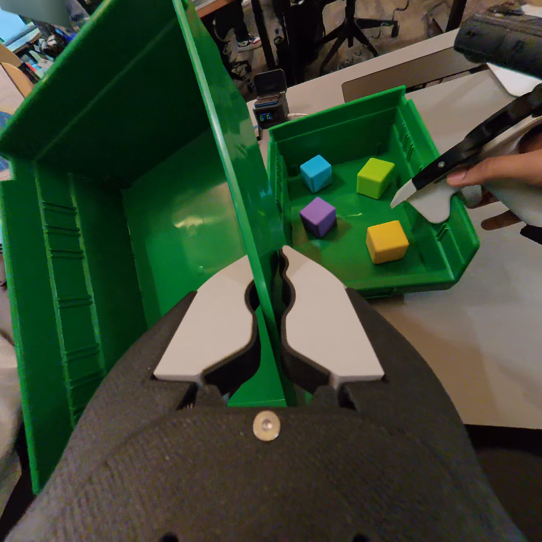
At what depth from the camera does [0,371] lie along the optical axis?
423mm

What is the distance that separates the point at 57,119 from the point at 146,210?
0.099m

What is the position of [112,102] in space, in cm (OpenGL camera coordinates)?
(-13.5, 14.3, -19.4)

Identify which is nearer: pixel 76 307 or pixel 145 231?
pixel 76 307

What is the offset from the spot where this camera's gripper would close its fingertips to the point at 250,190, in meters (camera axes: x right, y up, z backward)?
(-0.010, 0.034, 0.023)

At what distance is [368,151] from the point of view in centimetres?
41.6

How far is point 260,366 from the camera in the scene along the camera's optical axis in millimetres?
196

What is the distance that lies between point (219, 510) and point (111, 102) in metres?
0.272

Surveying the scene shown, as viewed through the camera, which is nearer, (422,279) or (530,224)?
(530,224)

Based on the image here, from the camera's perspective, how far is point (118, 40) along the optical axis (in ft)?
0.520

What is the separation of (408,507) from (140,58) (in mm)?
268

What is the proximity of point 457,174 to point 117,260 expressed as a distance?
362mm

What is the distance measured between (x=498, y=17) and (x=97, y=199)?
0.396 m

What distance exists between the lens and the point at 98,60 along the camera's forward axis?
0.545ft

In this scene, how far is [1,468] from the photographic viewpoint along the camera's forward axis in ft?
1.191

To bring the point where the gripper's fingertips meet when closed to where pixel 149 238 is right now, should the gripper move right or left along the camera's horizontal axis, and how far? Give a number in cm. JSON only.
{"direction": "left", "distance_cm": 13.7}

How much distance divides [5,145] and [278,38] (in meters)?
2.302

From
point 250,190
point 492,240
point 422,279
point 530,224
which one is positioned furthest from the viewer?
point 492,240

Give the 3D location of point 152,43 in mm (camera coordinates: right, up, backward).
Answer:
(-85, 163, -163)

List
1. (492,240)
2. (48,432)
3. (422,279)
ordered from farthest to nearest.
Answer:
(492,240) → (422,279) → (48,432)

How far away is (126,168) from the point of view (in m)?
0.258

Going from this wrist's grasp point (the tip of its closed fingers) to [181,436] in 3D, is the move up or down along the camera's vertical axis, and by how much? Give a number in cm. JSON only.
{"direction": "down", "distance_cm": 4.5}

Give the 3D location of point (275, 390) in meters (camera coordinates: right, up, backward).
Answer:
(0.004, -0.100, -0.190)

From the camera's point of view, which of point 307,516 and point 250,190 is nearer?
point 307,516

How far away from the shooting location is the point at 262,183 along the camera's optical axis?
0.529 ft

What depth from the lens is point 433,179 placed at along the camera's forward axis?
233mm

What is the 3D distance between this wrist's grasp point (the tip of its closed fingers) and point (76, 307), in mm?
193
